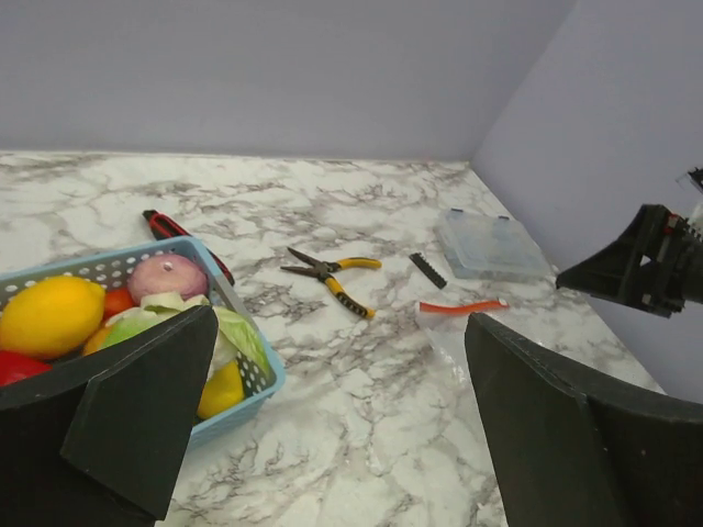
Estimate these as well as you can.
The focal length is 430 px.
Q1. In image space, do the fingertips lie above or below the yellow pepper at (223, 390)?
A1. Above.

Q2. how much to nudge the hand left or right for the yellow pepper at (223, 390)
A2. 118mm to the left.

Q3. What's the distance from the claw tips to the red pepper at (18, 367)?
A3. Around 341mm.

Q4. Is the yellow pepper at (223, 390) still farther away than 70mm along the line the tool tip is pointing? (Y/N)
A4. Y.

